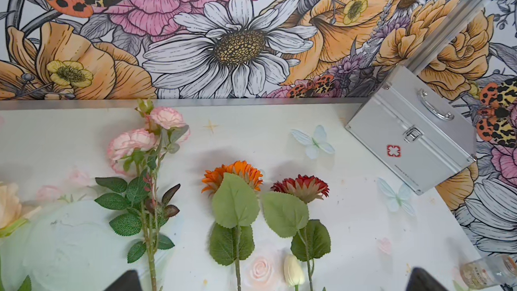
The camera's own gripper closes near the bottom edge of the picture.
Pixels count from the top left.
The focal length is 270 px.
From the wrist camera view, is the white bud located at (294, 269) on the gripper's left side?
nope
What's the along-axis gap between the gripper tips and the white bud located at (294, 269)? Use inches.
8.8 in
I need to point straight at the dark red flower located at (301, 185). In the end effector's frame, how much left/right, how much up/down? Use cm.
right 4.2 cm; down 20.6 cm
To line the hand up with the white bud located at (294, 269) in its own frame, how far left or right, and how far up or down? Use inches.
right 1.0 in; down 11.0 in
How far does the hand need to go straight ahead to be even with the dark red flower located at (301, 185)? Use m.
0.327 m
